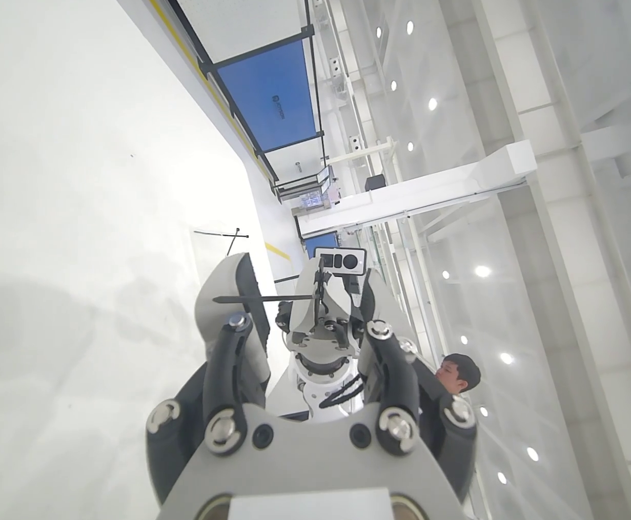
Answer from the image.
farther from viewpoint the surface at (508, 479) vs the surface at (534, 229): The surface at (508, 479).
depth reading for the surface at (318, 140): 10.9 ft.
the surface at (318, 140)–the surface at (201, 232) distance: 11.0 ft.
the surface at (162, 272) vs the surface at (533, 33) nearer: The surface at (162, 272).
the surface at (201, 232) depth: 1.2 ft.
